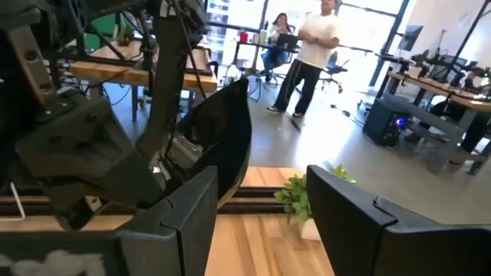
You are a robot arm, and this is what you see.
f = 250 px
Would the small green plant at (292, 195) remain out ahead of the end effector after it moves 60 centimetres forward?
No.
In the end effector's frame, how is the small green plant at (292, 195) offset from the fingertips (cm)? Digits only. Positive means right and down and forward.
(8.7, 23.8, 33.8)
